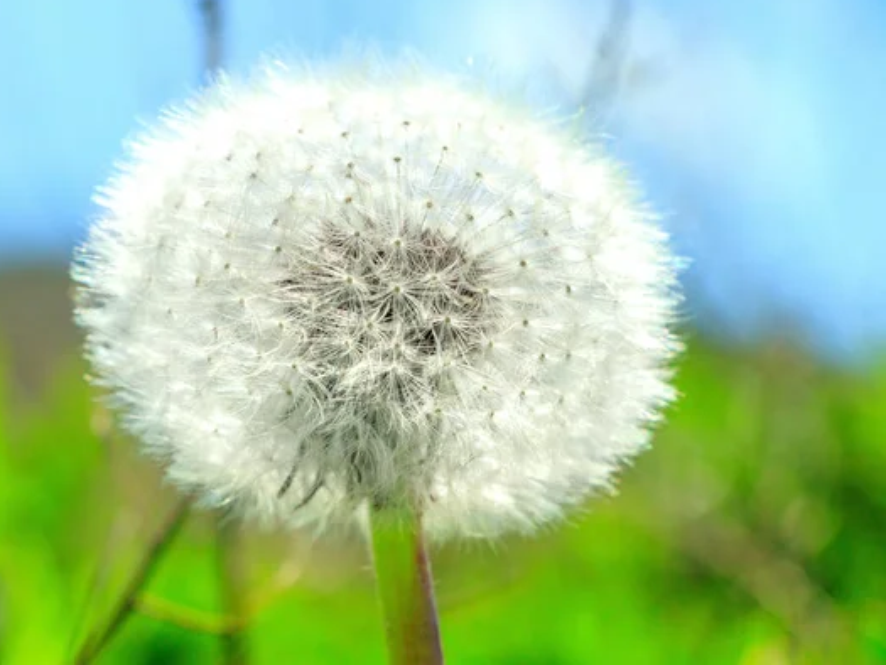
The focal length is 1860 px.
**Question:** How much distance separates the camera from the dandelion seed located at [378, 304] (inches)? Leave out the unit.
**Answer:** 5.5

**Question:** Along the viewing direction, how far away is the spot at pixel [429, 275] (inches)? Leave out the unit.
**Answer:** 5.5

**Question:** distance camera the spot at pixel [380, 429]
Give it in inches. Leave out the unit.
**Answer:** 5.3

